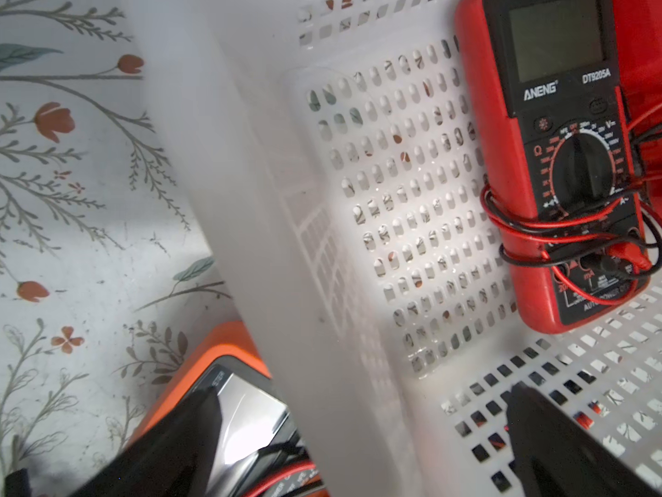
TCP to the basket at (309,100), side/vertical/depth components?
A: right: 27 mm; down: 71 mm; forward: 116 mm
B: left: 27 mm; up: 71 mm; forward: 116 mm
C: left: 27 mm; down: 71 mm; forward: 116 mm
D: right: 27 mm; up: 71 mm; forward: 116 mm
B
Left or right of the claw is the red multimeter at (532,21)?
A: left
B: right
B
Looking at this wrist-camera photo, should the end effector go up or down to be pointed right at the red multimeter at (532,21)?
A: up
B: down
A
